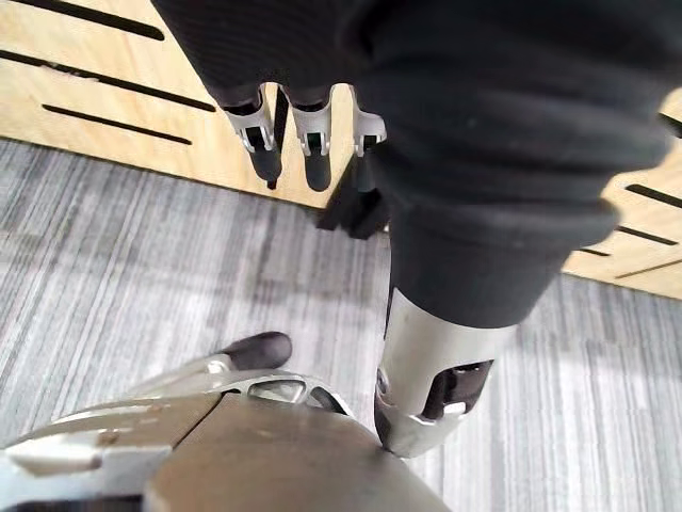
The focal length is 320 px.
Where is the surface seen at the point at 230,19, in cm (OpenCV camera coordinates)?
(-2.4, -4.9, 6.5)

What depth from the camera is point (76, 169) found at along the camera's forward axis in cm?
60.1

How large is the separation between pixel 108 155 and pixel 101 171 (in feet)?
0.329

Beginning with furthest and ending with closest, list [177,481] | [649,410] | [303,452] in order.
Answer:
1. [649,410]
2. [303,452]
3. [177,481]

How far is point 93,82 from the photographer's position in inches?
14.92

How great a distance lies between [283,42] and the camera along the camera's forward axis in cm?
6.7

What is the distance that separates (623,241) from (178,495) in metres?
0.746

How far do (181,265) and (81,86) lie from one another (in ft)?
0.992

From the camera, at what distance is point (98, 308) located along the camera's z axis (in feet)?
1.803

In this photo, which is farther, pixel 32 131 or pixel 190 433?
pixel 32 131

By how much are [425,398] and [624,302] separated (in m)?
1.049

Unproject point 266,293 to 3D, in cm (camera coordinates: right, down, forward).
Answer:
(-16.3, 5.4, 62.6)

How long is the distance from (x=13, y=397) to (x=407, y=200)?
2.314ft

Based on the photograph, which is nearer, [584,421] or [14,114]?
[14,114]

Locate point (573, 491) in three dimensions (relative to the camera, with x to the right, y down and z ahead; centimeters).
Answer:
(47.8, 48.3, 69.4)

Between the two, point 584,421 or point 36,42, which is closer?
point 36,42

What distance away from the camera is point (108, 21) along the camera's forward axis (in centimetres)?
30.1

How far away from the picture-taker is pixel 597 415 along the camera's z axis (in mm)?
756

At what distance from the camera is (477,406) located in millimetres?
684

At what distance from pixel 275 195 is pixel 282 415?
1.672ft

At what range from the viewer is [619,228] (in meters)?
0.543

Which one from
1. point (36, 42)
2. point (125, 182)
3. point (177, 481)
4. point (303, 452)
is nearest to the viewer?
point (177, 481)

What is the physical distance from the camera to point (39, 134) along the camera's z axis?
50.3cm
